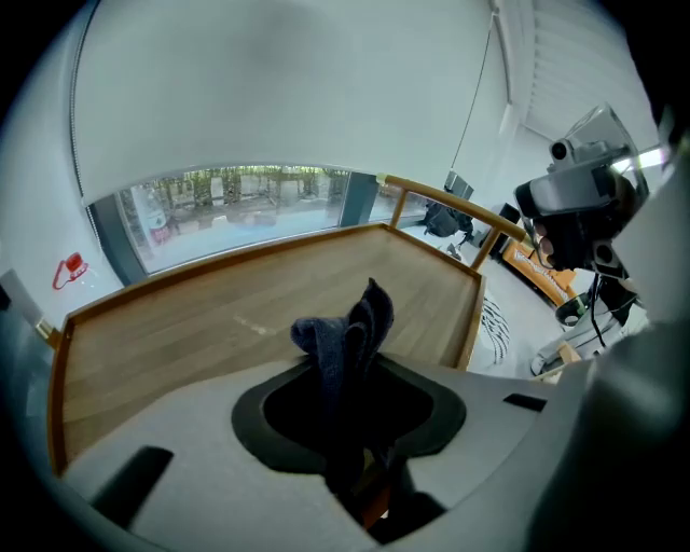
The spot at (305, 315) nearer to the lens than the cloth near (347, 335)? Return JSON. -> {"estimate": false}
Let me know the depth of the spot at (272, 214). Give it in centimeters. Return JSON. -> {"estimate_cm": 66.7}
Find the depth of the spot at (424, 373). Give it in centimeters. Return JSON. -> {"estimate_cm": 6.5}
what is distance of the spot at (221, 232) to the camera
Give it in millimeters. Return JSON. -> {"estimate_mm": 568}
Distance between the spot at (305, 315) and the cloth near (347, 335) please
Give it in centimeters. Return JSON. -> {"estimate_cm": 9.8}
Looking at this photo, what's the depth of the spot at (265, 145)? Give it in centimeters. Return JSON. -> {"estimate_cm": 30.0}
